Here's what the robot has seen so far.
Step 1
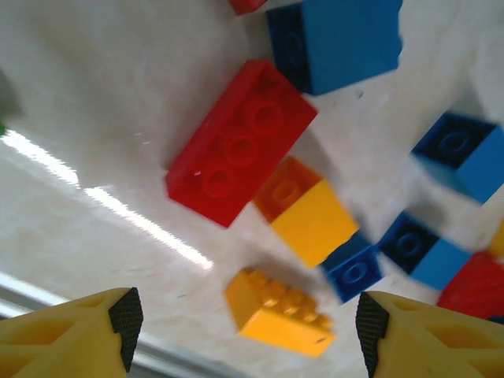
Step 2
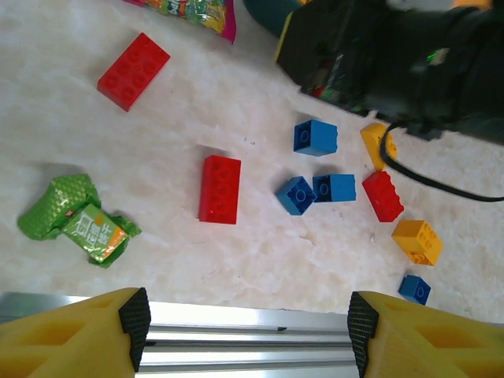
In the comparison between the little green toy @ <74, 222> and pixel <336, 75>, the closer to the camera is pixel <336, 75>.
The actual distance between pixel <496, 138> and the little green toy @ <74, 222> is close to 269 mm.
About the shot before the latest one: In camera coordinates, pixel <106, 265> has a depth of 151 mm.
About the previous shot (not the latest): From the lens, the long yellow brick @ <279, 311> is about 161 mm away.
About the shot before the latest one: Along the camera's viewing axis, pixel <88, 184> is 132 mm out.
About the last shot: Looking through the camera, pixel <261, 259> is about 338 mm away.
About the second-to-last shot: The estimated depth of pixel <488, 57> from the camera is 171 mm.
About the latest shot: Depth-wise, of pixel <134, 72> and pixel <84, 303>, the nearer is pixel <84, 303>.
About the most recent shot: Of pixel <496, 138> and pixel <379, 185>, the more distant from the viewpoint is pixel <379, 185>.
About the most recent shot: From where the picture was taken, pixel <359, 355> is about 87 mm away.
